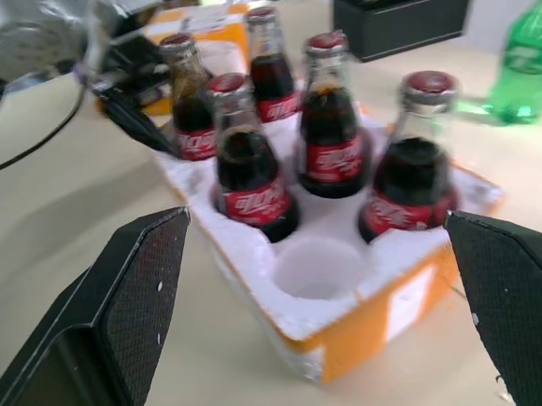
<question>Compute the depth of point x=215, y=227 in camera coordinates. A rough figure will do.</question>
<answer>Roughly 25 centimeters.</answer>
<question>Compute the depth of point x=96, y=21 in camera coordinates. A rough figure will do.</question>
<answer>Roughly 30 centimeters.</answer>
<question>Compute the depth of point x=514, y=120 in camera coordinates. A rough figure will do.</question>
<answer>Roughly 46 centimeters.</answer>
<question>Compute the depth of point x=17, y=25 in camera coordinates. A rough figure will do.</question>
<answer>Roughly 29 centimeters.</answer>
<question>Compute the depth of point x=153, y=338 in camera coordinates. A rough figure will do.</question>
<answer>Roughly 7 centimeters.</answer>
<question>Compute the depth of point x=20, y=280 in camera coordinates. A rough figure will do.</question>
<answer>Roughly 36 centimeters.</answer>
